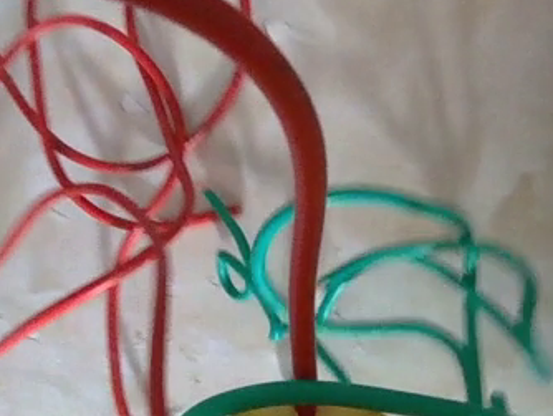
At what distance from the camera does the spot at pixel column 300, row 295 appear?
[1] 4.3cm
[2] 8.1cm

[2]

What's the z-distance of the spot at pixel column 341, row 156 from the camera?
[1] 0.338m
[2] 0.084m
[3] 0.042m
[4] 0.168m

[4]

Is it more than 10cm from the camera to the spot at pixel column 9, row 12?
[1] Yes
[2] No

[1]

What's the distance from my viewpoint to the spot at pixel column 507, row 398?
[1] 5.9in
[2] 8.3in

[1]

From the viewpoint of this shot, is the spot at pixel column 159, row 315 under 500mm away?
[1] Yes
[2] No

[1]

